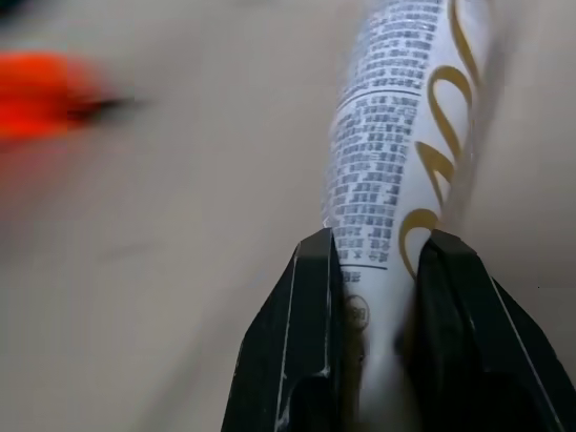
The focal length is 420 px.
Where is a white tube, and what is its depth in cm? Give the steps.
Position in the image: (400, 127)
Opposite edges: (326, 187), (441, 206)
Size in the image = √((441 - 326)² + (206 - 187)²) = 117 px
Physical size ≈ 2.4 cm
Distance = focal length × physical size / size in the image = 420 × 2.4 / 117 = 8.6 cm
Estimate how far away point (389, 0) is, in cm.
9.7
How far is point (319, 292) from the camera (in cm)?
6.6
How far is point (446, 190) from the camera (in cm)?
8.3
